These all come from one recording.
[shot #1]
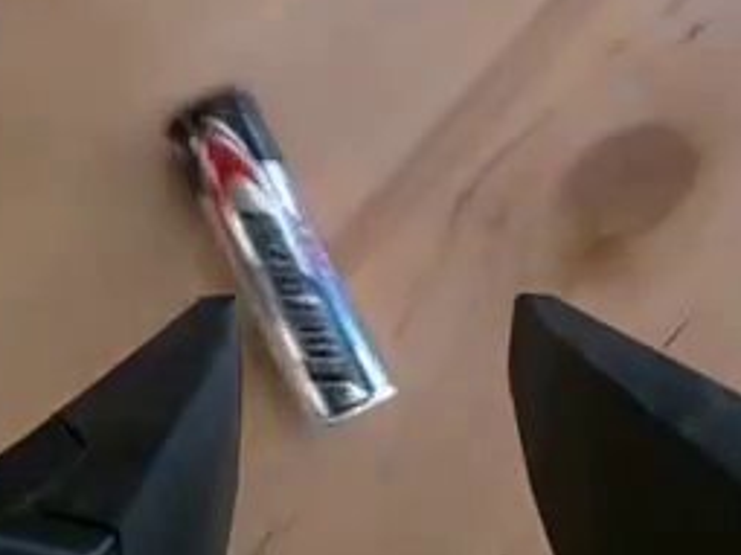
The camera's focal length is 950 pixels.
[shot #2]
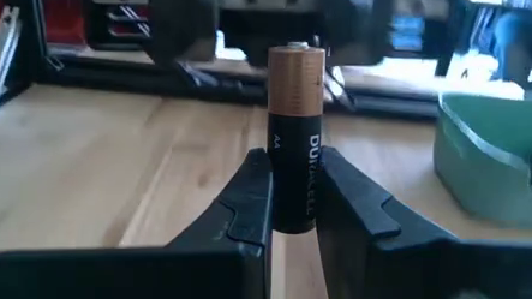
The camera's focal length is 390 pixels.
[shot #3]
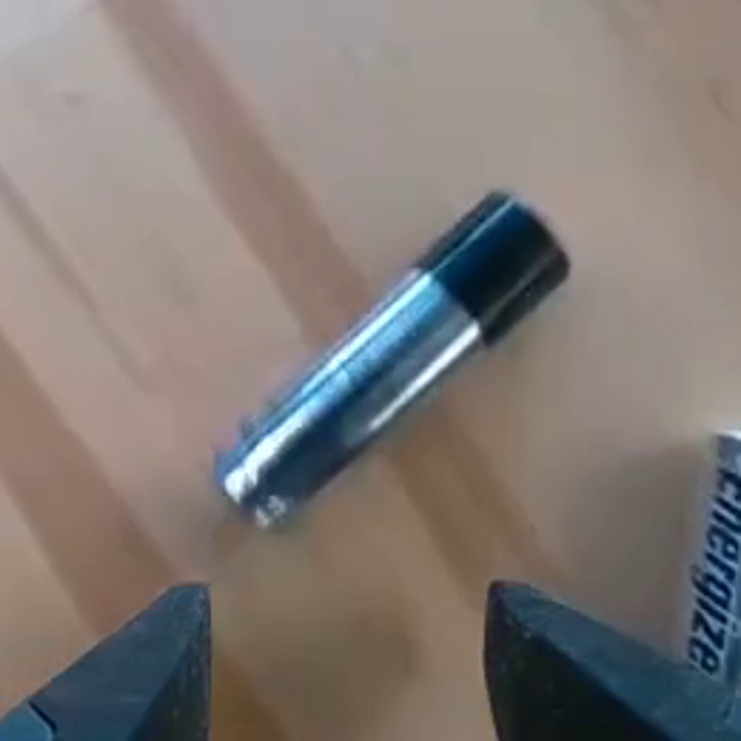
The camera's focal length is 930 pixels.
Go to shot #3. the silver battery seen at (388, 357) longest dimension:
5 cm
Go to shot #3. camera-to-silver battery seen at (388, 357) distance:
11 cm
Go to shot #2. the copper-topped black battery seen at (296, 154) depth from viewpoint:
10 cm
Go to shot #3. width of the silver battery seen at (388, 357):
1 cm
